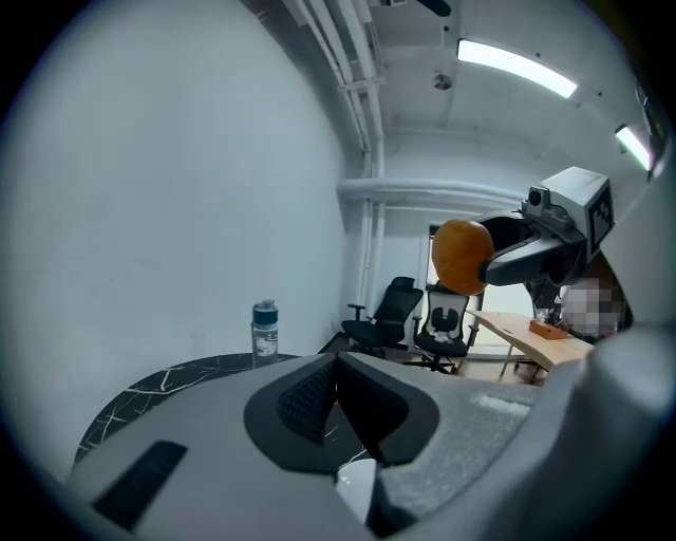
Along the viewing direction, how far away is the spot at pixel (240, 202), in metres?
0.677 m
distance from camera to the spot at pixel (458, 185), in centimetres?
127.4 cm
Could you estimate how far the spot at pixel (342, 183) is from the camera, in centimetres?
171.0 cm
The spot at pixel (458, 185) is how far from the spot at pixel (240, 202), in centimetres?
189.0 cm
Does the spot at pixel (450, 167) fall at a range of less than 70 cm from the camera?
no
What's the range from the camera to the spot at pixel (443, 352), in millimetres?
1163 mm
